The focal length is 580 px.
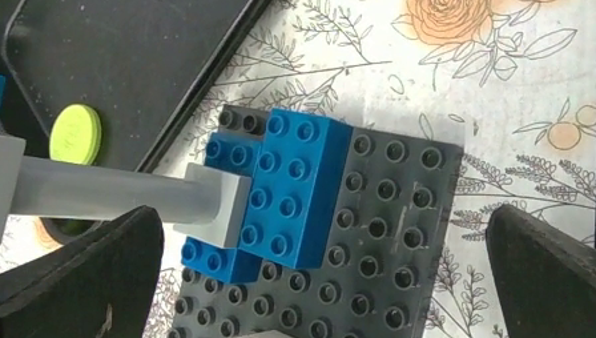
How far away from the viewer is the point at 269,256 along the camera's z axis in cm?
24.4

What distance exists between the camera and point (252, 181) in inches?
9.92

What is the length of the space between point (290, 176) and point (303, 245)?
1.14 inches

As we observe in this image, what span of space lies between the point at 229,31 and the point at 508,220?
190mm

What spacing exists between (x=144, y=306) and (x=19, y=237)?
310 millimetres

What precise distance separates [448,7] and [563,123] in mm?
70

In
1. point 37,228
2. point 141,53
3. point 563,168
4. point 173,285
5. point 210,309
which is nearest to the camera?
point 563,168

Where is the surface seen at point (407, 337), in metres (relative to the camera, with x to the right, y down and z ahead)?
(0.043, 0.066, 0.226)

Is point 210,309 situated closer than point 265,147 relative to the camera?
No

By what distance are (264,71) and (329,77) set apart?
1.60 inches

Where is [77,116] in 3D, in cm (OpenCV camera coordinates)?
(-13.9, -3.4, 37.0)

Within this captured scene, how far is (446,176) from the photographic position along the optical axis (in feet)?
0.736

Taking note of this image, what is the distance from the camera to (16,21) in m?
0.445

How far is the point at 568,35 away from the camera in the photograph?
0.211 meters

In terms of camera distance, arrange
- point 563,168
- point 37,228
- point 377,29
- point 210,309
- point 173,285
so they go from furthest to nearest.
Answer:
point 37,228 > point 173,285 > point 210,309 > point 377,29 > point 563,168

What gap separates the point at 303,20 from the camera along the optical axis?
28.6cm

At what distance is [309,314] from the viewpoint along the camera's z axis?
25.1 cm

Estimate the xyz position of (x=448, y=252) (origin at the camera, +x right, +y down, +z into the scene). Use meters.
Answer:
(0.061, 0.033, 0.229)

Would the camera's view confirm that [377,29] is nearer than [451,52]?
No

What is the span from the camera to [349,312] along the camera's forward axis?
0.240m

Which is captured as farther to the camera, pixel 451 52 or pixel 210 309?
pixel 210 309

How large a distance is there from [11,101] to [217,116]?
191 millimetres

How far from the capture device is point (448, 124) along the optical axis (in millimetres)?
235
